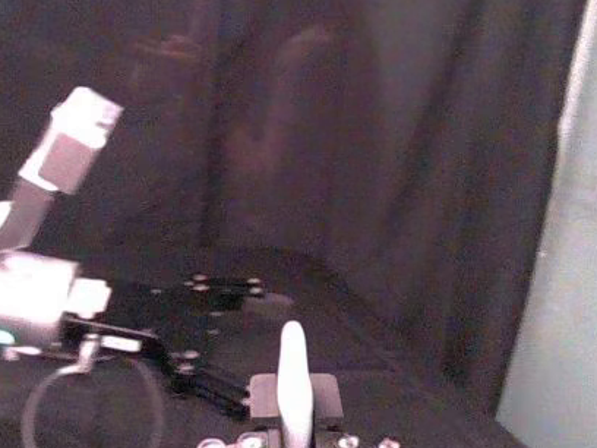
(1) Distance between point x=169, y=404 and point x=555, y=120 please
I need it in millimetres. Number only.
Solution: 648
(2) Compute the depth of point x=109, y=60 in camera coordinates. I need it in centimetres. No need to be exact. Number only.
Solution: 74
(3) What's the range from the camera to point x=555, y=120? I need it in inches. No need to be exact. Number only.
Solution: 32
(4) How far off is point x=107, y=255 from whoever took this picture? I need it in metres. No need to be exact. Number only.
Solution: 0.79
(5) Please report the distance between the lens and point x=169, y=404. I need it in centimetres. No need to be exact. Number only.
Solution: 49
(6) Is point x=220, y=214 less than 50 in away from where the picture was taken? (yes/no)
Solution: yes
